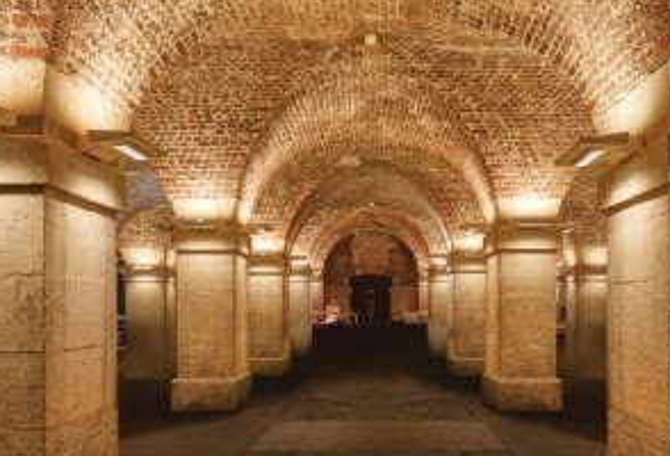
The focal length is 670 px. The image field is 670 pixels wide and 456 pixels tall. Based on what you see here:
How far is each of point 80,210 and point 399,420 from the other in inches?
264

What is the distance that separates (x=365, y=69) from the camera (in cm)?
1054

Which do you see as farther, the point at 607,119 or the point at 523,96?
the point at 523,96

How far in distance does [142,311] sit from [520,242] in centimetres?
1174

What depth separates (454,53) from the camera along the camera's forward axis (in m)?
9.33

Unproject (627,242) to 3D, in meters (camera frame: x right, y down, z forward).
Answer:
(2.28, 0.13, 5.16)

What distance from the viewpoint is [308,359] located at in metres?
20.9

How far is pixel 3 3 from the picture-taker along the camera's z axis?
182 inches

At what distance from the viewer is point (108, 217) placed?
5701mm

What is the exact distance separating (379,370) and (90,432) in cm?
1309

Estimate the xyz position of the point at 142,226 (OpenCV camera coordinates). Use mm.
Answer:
(-5443, 65, 19341)

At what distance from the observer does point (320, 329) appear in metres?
29.9

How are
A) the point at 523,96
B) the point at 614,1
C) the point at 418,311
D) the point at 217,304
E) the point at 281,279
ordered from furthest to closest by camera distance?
the point at 418,311 → the point at 281,279 → the point at 217,304 → the point at 523,96 → the point at 614,1

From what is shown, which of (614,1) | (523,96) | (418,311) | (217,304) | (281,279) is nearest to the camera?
(614,1)

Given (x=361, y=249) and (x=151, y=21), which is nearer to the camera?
(x=151, y=21)

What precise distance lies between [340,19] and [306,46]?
100cm

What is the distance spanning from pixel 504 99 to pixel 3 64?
23.5ft

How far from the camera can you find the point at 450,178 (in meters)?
16.0

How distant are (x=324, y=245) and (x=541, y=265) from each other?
1957 cm

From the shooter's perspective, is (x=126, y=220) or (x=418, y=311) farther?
(x=418, y=311)

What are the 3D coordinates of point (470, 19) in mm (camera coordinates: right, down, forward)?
(1441, -2149, 7350)

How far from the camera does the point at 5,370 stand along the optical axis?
4.46 metres

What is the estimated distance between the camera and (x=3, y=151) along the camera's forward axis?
4656mm
